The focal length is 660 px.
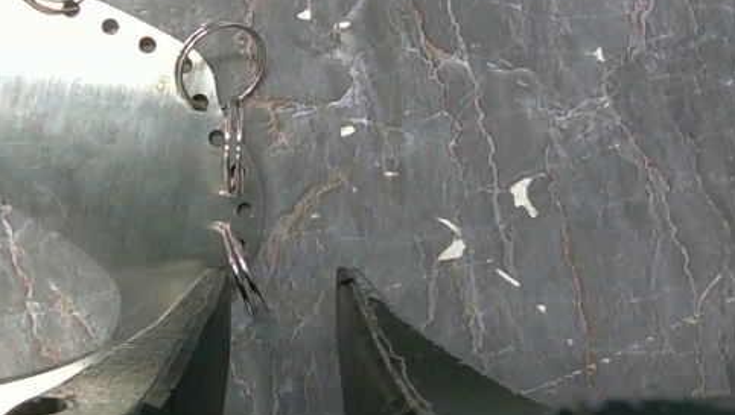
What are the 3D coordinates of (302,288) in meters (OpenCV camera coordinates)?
(-0.017, 0.020, 0.165)

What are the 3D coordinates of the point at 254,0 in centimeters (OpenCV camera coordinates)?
(-2.8, -5.2, 16.2)

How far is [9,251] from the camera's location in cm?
14.4

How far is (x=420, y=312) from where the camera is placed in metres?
0.175

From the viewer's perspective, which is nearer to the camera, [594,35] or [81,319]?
[81,319]

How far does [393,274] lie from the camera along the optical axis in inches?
6.79

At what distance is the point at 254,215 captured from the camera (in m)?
0.161

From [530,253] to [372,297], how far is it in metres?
0.073

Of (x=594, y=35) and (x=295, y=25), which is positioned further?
(x=594, y=35)

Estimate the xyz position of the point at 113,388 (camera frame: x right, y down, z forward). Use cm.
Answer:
(-3.2, 2.3, 7.9)

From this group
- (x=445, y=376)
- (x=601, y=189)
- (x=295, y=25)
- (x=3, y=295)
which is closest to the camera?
(x=445, y=376)

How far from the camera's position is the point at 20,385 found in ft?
0.469

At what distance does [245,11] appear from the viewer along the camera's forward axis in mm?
162

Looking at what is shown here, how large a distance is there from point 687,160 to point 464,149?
6.9cm

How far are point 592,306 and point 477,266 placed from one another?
0.119 feet

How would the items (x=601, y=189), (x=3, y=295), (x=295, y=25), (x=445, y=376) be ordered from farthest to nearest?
(x=601, y=189) → (x=295, y=25) → (x=3, y=295) → (x=445, y=376)

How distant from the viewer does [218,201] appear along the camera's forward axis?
0.520 ft

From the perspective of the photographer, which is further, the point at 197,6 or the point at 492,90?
the point at 492,90

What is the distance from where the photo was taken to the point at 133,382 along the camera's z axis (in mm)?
81

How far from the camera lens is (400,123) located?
6.84 inches

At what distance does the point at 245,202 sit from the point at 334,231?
2.4cm

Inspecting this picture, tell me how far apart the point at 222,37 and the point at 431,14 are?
0.056 metres

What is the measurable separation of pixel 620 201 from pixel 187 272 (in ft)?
0.396
